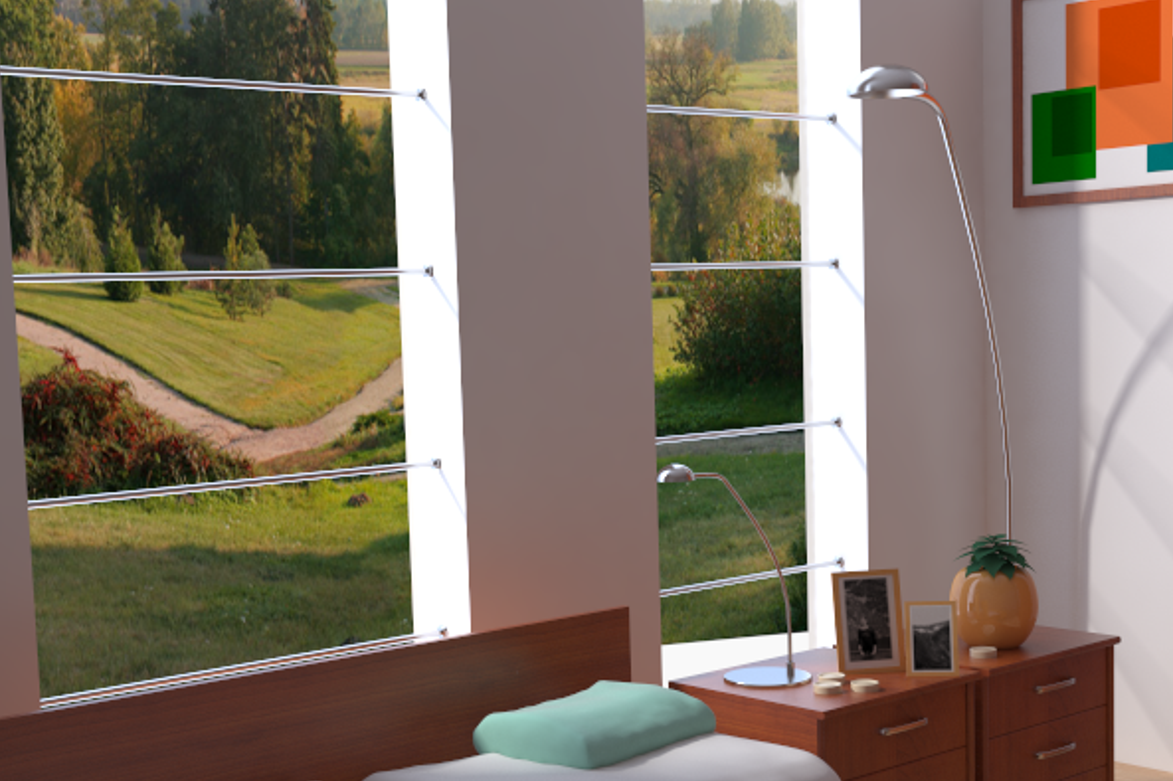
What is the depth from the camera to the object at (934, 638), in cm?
323.8
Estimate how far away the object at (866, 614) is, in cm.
328.8
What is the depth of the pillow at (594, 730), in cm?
296.7
